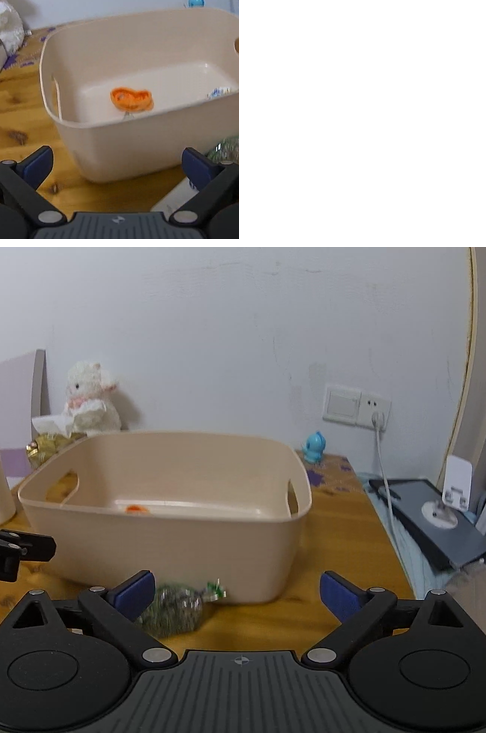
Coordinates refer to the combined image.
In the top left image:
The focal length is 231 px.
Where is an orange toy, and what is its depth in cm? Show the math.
Position in the image: (132, 99)
Endpoints: (111, 100), (153, 100)
Size in pixels = 153 - 111 = 42 px
Real size ≈ 6.3 cm
Distance = focal length · real size / size in pixels = 231 · 6.3 / 42 = 34.6 cm
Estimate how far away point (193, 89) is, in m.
0.375
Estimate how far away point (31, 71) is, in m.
0.460
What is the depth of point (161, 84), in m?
0.389
